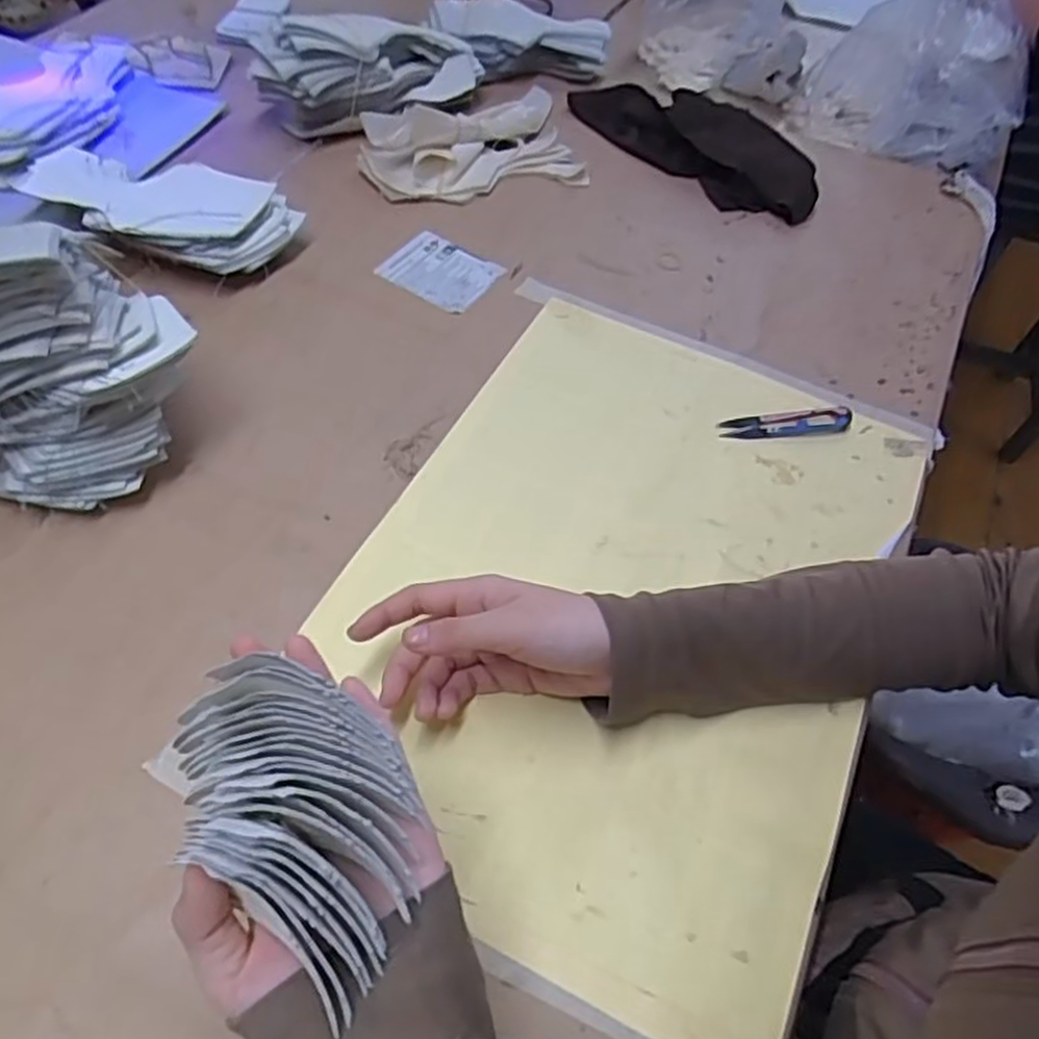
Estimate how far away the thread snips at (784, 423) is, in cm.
57.5
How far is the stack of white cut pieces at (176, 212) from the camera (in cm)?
64.2
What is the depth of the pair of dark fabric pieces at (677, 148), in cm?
76.4
